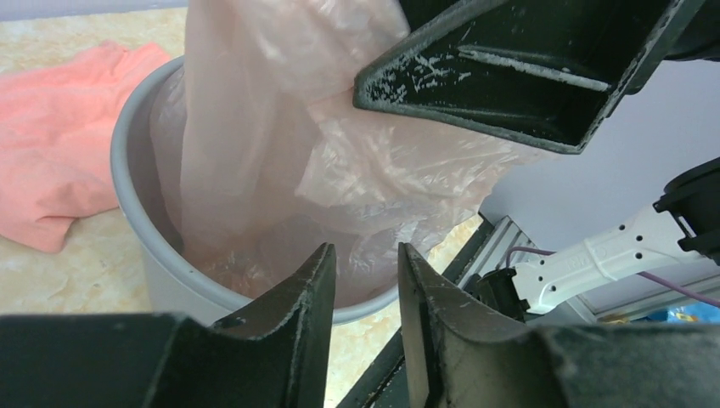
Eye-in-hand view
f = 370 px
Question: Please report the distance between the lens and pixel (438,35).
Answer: 0.109 metres

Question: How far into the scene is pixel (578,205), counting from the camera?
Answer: 0.731 metres

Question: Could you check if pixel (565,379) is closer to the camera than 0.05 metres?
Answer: yes

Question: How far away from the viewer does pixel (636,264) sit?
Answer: 0.403 metres

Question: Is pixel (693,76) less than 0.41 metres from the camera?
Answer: no

